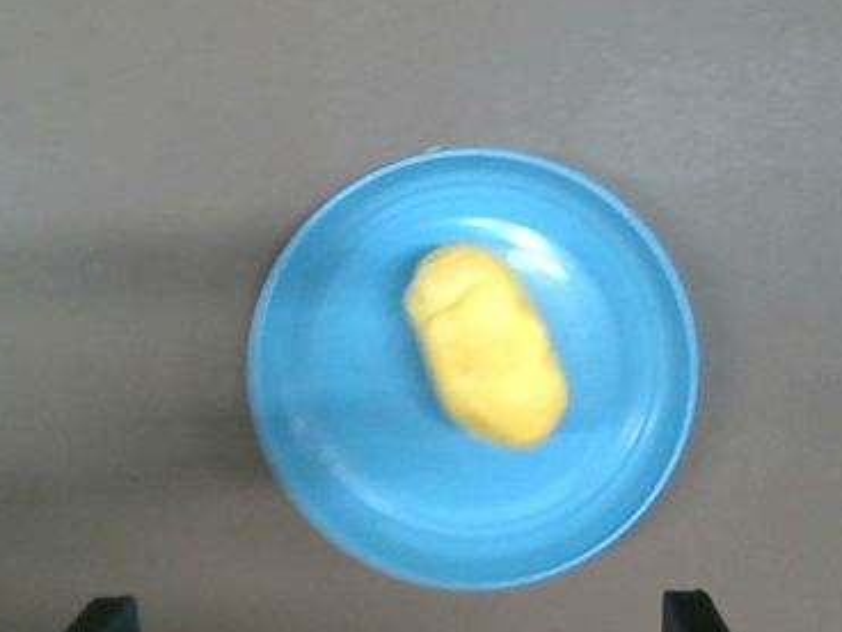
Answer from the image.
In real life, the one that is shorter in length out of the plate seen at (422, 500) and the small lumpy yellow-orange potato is the small lumpy yellow-orange potato.
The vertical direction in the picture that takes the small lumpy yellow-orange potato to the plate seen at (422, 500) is down.
